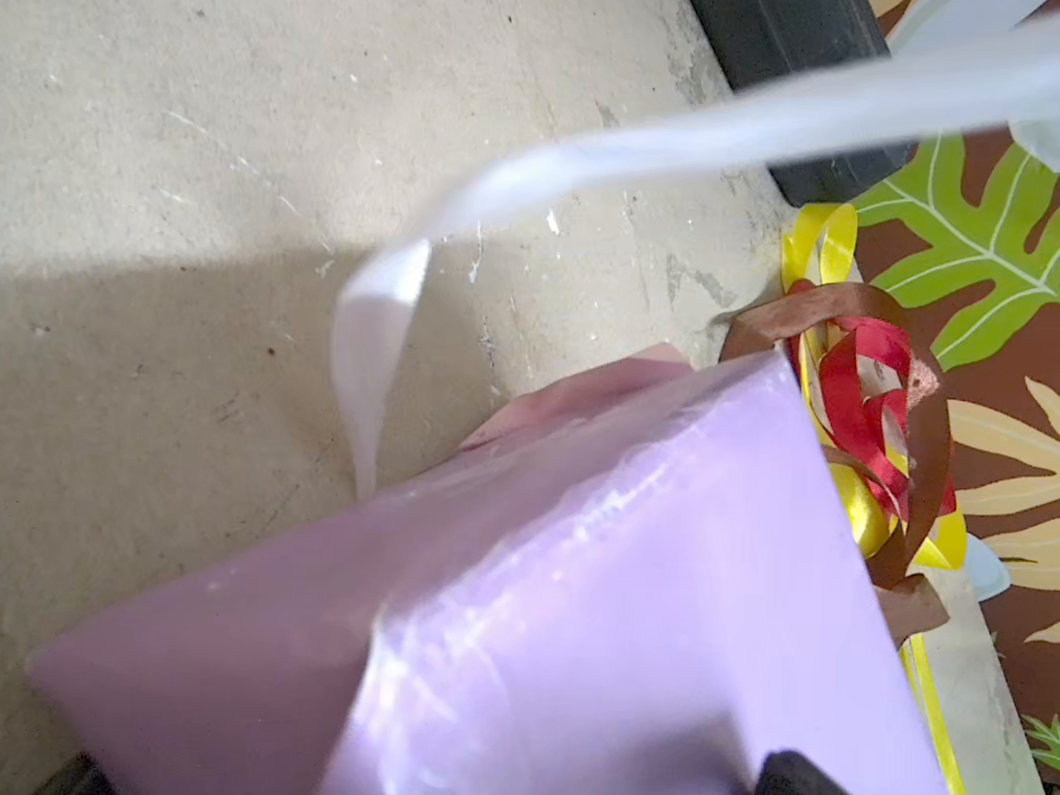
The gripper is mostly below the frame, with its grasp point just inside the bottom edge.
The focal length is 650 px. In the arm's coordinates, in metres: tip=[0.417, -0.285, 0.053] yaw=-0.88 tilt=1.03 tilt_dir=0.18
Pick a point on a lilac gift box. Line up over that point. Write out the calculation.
Lilac gift box: pixel (567, 699)
Spot straight below the gripper: (443, 793)
Gap right in the image ≈ -0.007 m, ignoring height (the point only appears right of the landing spot because of the viewpoint)
Gap up in the image ≈ 0.012 m
Image right, in the arm's axes = (cos(yaw), sin(yaw)) = (cos(-0.88), sin(-0.88)) = (0.637, -0.771)
Image up, in the arm's axes = (-sin(yaw), cos(yaw)) = (0.771, 0.637)
Move = gap right * image right + gap up * image up = -0.007 * (0.637, -0.771) + 0.012 * (0.771, 0.637) = (0.005, 0.013) m
Target = tip + move = (0.417, -0.285) + (0.005, 0.013) = (0.422, -0.272) m
Length of the move = sqrt(0.005^2 + 0.013^2) = 0.014 m
Already lined up (within 0.02 m)? 0.014 < 0.02, so yes
